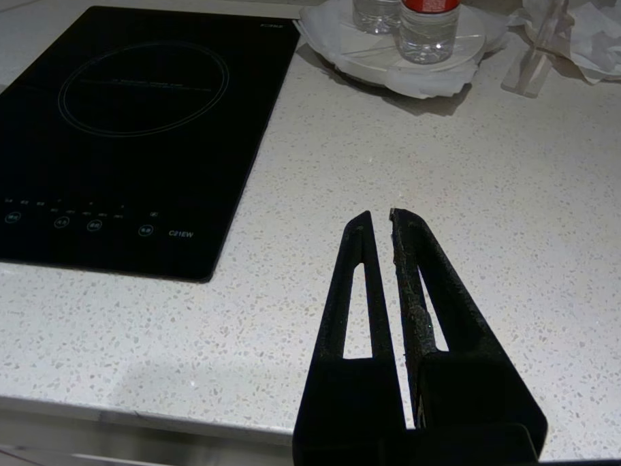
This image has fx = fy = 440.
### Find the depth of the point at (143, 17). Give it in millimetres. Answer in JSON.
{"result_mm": 632}

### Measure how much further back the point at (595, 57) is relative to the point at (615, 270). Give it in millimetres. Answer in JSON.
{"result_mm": 145}

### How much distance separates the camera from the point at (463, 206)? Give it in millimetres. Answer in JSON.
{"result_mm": 396}

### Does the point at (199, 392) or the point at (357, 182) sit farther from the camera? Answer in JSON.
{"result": "point at (357, 182)"}

